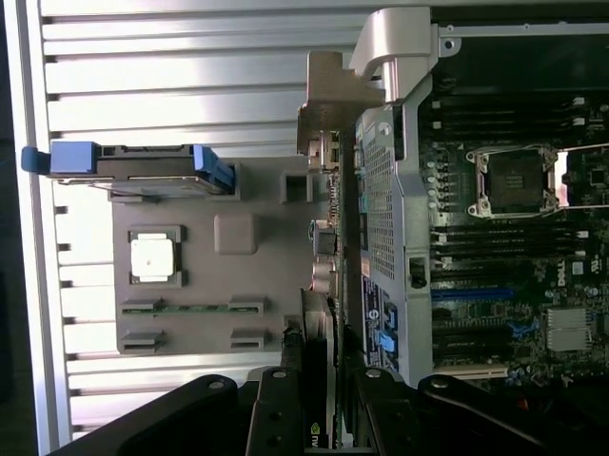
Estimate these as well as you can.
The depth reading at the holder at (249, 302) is 0.379 meters.
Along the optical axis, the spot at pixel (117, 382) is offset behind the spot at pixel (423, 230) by 0.169 meters.
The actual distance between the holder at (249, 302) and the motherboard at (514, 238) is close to 0.283 meters.
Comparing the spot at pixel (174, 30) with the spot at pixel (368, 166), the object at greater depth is the spot at pixel (174, 30).
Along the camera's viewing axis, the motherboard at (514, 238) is 0.391 meters out.
